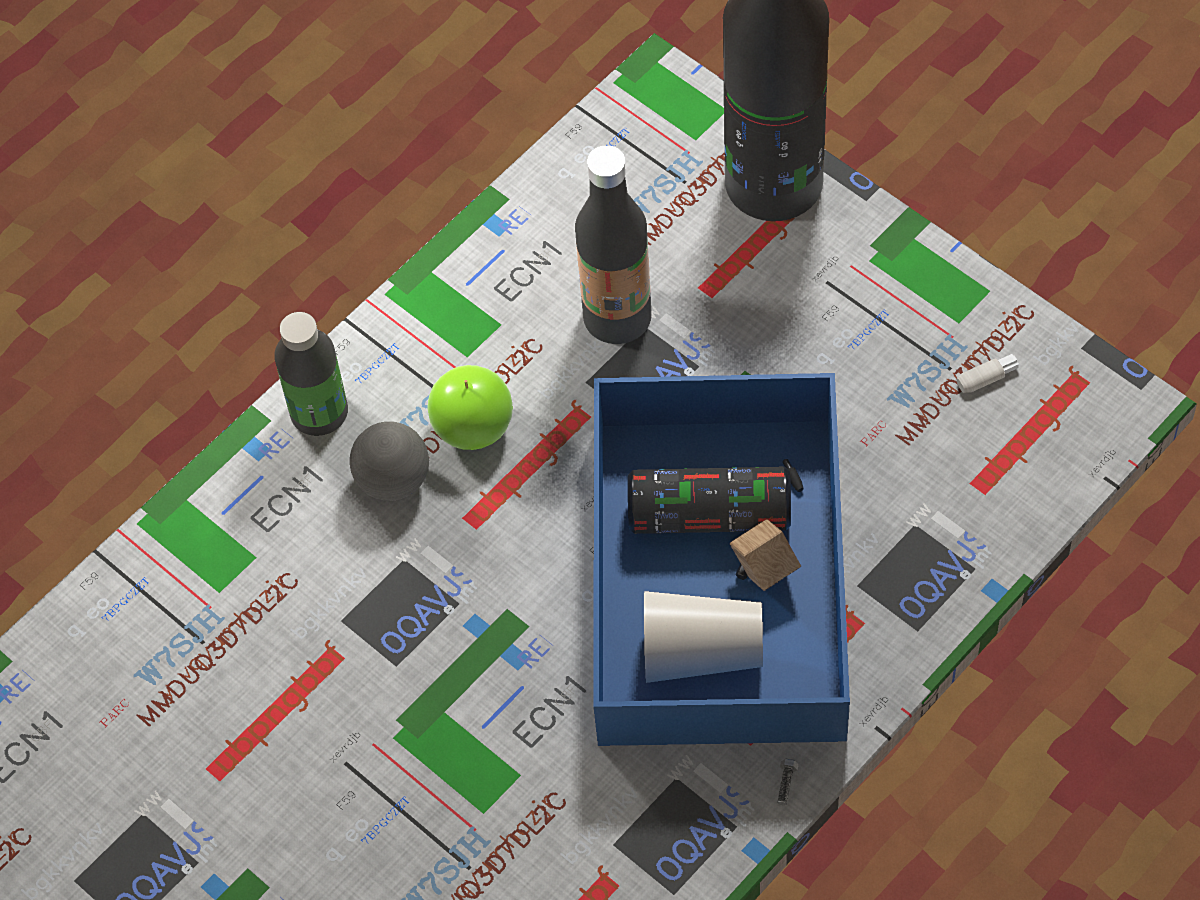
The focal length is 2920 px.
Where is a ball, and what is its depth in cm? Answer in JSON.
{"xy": [389, 461], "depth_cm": 241.2}
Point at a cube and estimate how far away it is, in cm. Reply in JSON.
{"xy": [765, 555], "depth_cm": 236.2}
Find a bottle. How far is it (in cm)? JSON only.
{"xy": [310, 376], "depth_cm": 241.8}
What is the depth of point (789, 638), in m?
2.381
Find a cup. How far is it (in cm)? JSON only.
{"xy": [700, 636], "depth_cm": 231.3}
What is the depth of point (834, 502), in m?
2.380
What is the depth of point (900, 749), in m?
3.350
